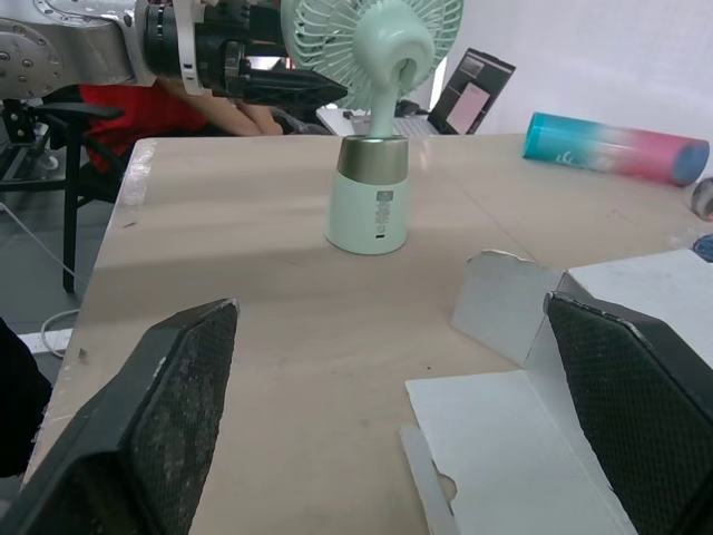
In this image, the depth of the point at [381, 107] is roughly 35 centimeters.
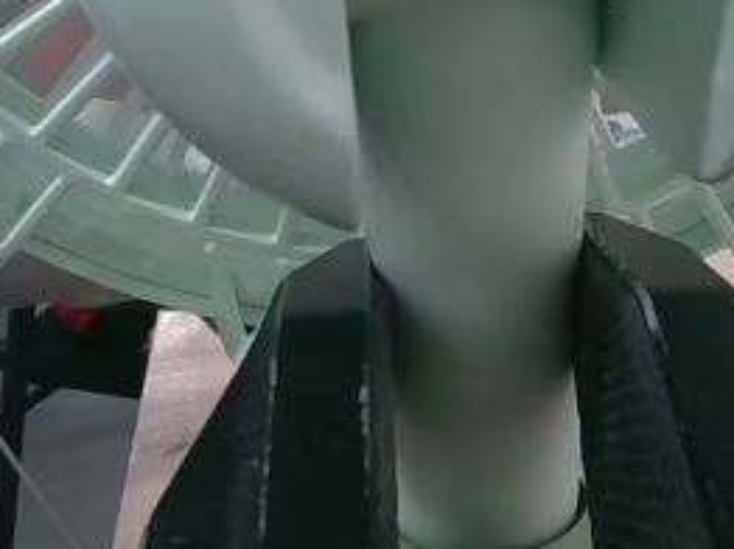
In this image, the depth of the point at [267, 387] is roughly 7 centimeters.
